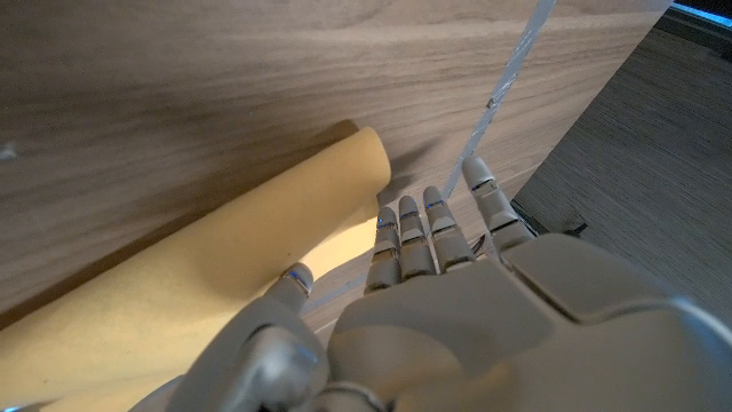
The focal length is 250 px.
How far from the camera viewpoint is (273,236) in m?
0.113

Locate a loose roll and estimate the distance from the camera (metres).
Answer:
(173, 291), 0.101 metres

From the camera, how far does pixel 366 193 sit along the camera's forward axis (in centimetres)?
12.6

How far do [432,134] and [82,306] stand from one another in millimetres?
198

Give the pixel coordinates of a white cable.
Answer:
[503,80]

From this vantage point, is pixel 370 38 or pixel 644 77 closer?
pixel 370 38

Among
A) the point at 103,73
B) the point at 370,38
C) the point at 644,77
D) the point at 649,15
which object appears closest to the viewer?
the point at 103,73

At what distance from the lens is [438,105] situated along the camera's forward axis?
0.167 meters

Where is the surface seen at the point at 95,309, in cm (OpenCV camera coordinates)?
(-10.0, 3.1, 9.3)

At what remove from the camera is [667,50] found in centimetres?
91.3

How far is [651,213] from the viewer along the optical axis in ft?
3.624

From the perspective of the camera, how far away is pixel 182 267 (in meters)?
0.101

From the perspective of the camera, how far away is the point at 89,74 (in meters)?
0.073

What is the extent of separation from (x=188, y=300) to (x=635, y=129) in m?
1.565

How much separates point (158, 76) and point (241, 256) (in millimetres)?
64

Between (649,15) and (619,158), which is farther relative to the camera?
(619,158)

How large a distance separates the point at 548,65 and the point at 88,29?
0.269 meters

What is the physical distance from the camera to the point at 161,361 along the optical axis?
0.113 meters

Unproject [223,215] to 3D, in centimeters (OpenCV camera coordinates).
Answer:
(-6.4, -0.1, 11.2)
